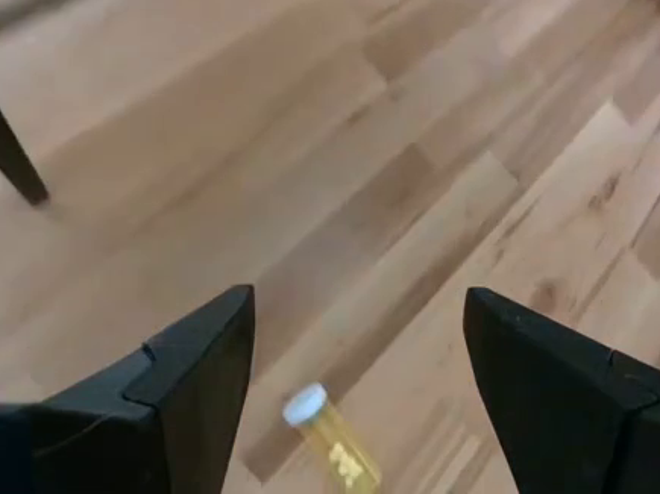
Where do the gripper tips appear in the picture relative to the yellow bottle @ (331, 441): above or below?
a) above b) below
a) above
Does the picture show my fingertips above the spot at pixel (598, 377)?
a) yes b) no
a) yes
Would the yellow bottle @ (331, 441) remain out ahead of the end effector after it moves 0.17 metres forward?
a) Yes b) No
b) No
